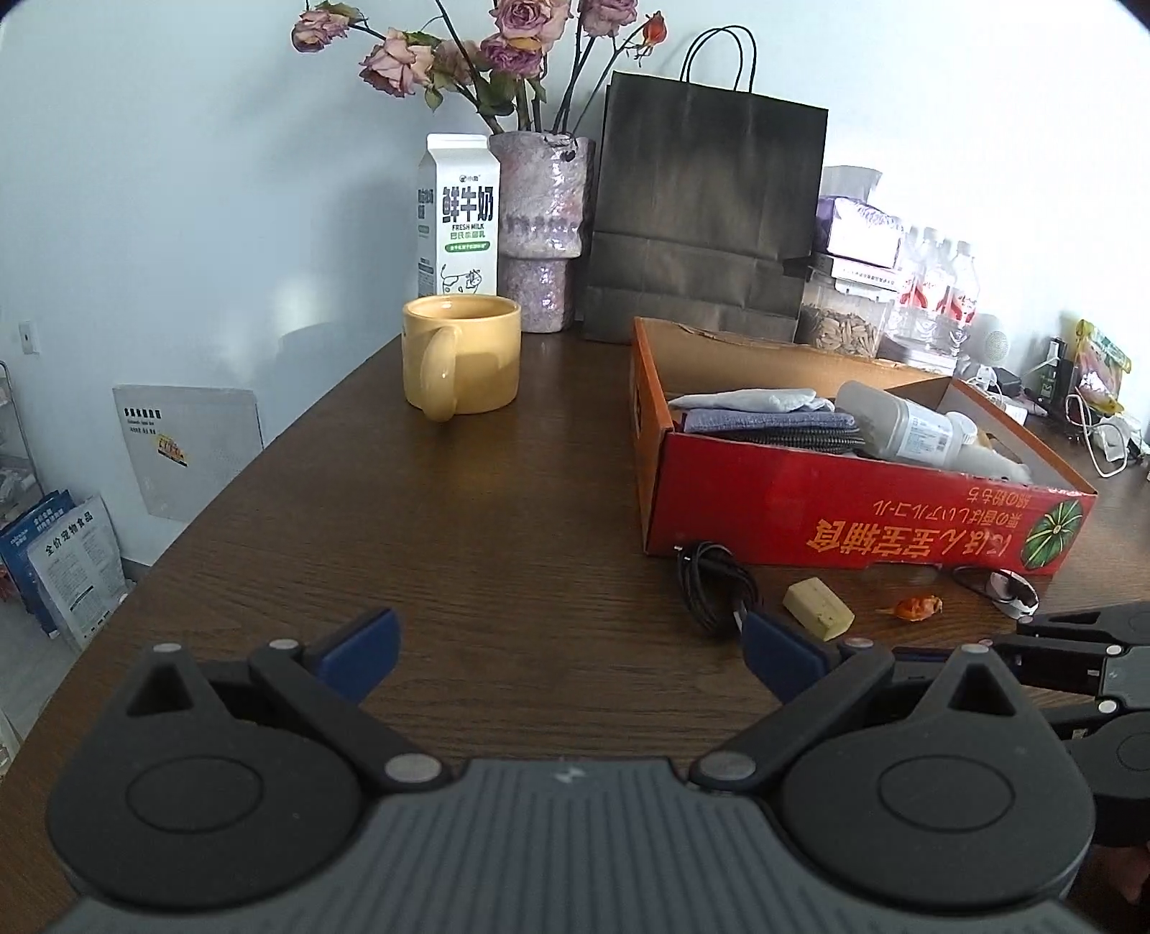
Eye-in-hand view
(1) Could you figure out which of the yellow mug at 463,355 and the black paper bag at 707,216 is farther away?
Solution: The black paper bag.
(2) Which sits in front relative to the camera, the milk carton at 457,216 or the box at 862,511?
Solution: The box.
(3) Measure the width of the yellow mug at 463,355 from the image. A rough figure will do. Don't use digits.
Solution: Ninety-one millimetres.
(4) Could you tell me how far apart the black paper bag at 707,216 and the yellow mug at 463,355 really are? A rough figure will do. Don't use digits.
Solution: Three hundred fifty-four millimetres.
